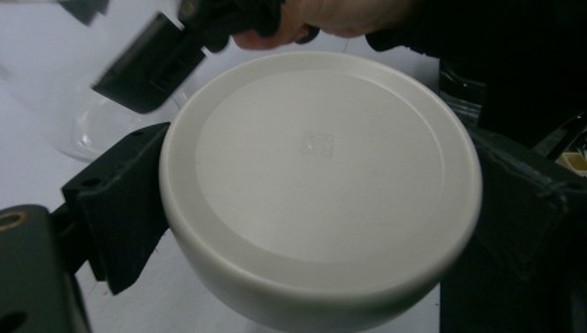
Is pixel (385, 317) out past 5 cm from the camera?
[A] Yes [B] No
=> [A]
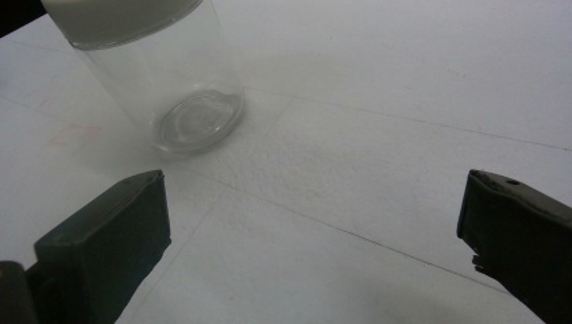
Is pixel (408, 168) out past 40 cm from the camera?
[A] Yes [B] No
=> [B]
